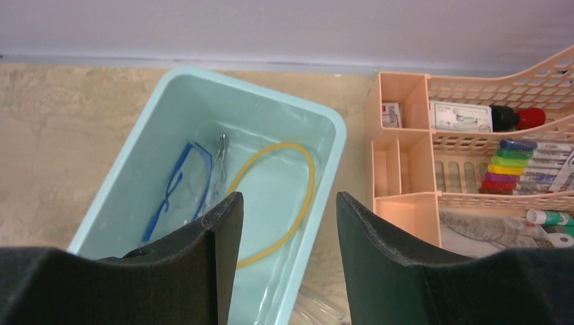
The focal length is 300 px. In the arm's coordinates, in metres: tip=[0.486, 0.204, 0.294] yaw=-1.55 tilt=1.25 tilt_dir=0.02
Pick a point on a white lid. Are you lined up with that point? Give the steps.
White lid: at (535, 214)
Where the gripper would land if lowered straight down: (292, 246)
Error right in the image ≈ 0.340 m
Error up in the image ≈ 0.040 m
Image right, in the arm's axes = (cos(yaw), sin(yaw)) = (cos(-1.55), sin(-1.55)) = (0.021, -1.000)
Image up, in the arm's axes = (-sin(yaw), cos(yaw)) = (1.000, 0.021)
Move = error right * image right + error up * image up = 0.340 * (0.021, -1.000) + 0.040 * (1.000, 0.021) = (0.047, -0.339) m
New position = tip + move = (0.486, 0.204) + (0.047, -0.339) = (0.533, -0.135) m
Distance to move = sqrt(0.047^2 + (-0.339)^2) = 0.342 m
Lined up (within 0.02 m)? 0.342 >= 0.02, so no
